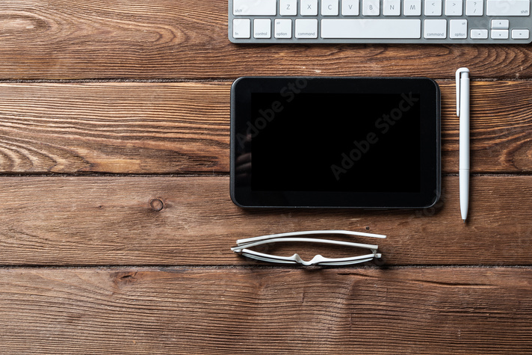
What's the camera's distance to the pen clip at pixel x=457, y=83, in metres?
around 0.479 m

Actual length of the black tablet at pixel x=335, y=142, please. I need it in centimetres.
around 19.0 cm

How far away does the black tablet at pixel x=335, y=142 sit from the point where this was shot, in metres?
around 0.473 m

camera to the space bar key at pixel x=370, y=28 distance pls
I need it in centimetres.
around 48.0 cm

